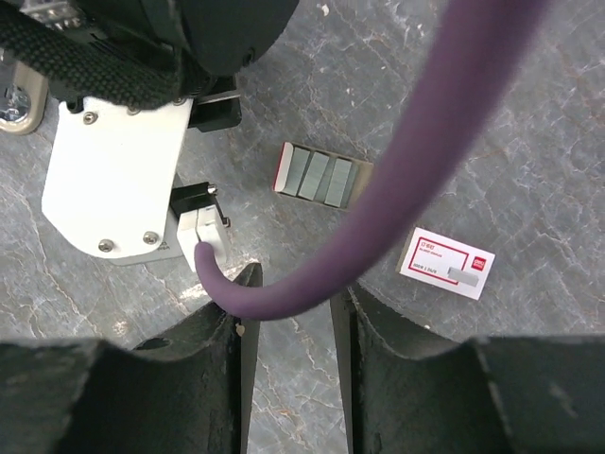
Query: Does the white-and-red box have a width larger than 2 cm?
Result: yep
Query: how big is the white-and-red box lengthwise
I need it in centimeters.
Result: 7.0
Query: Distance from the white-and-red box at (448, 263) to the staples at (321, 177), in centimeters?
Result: 12.0
